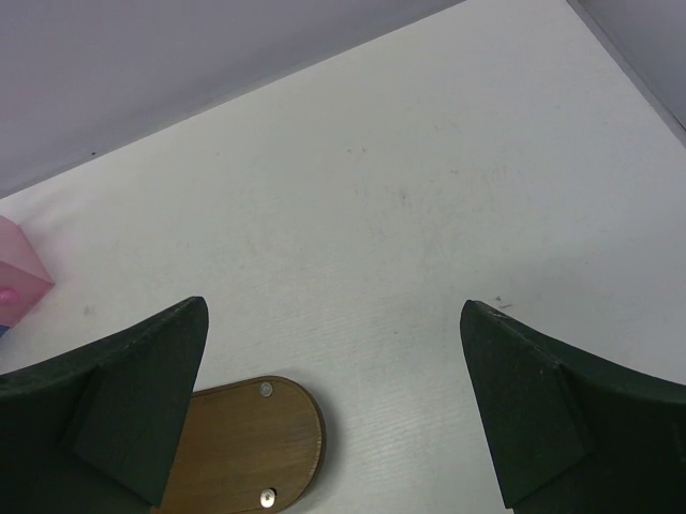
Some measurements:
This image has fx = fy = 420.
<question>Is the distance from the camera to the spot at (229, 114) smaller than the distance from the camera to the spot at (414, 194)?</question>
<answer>no</answer>
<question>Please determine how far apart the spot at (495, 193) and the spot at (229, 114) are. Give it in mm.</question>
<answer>367 mm</answer>
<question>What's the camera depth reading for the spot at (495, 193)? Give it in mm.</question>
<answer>382 mm</answer>
